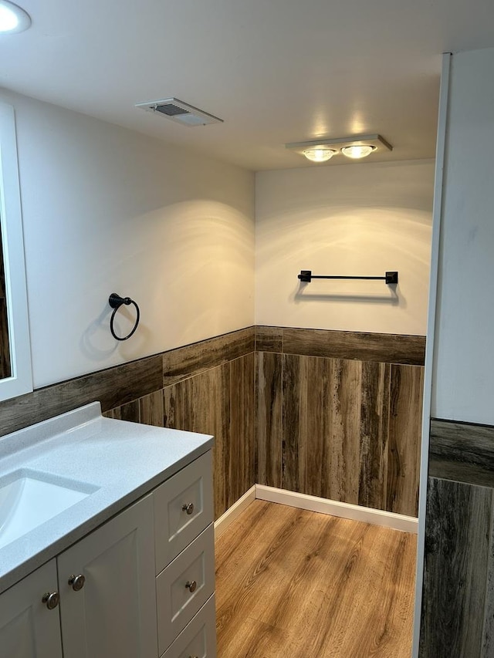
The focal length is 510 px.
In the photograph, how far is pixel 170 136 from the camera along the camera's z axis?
222cm

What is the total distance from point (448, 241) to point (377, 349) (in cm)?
156

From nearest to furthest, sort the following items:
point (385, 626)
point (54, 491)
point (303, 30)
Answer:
point (303, 30) < point (54, 491) < point (385, 626)

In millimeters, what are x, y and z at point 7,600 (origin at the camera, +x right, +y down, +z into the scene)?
(-518, 587, 1095)

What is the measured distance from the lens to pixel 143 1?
1.07 meters

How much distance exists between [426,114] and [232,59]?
2.99ft

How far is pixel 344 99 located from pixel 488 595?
1670mm

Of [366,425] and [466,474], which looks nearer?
[466,474]

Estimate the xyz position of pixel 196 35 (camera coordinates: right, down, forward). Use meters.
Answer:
(-0.12, -0.72, 1.23)

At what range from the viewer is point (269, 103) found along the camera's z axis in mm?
1772

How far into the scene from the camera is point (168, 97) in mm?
1713

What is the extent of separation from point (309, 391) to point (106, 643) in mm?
2021

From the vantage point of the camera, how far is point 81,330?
6.46 feet

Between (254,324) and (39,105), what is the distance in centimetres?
191

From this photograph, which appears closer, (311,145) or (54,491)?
(54,491)

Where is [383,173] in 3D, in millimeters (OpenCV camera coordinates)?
(779, -887, 2895)

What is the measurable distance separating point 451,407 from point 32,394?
54.7 inches

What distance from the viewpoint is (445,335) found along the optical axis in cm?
153

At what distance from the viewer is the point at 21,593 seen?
3.71 ft

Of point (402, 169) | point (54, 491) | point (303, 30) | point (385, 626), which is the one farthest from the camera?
point (402, 169)

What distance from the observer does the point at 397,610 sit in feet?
7.88

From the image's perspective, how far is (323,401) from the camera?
317 centimetres
